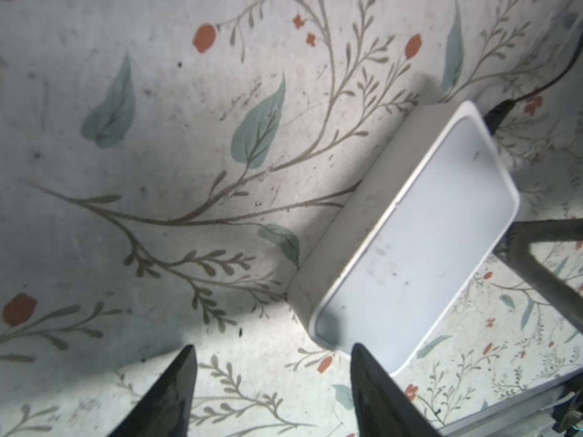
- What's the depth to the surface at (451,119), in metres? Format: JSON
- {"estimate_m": 0.095}
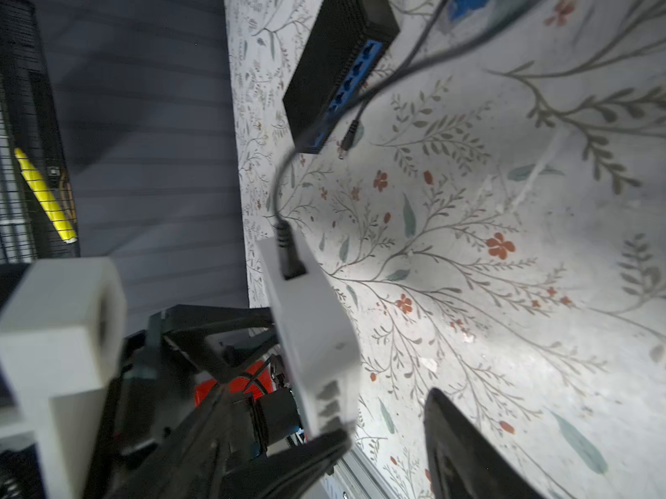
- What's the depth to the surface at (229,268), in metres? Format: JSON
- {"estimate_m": 0.661}
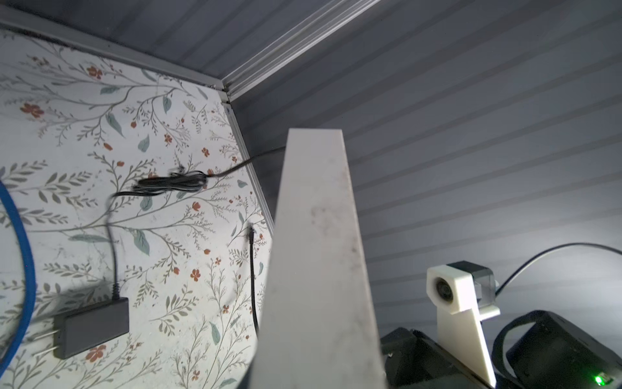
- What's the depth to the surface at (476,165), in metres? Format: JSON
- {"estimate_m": 0.428}
